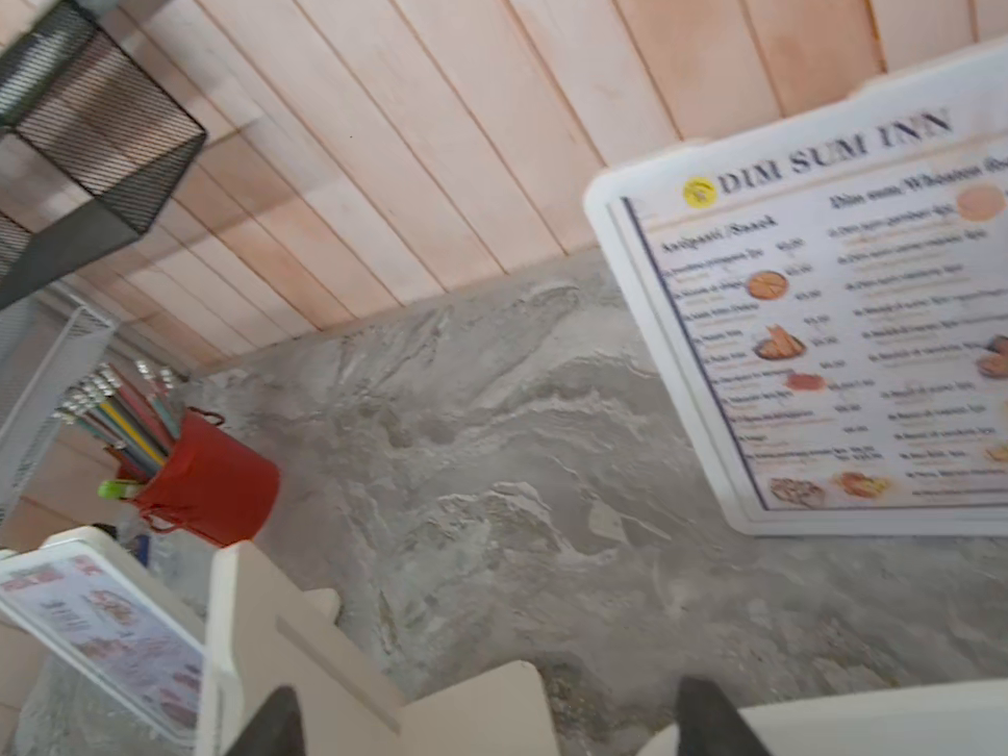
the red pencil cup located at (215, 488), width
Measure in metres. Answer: About 0.107 m
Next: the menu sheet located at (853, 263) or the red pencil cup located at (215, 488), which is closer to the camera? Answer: The menu sheet
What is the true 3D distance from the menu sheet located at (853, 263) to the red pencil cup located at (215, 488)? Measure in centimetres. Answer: About 56.4 cm
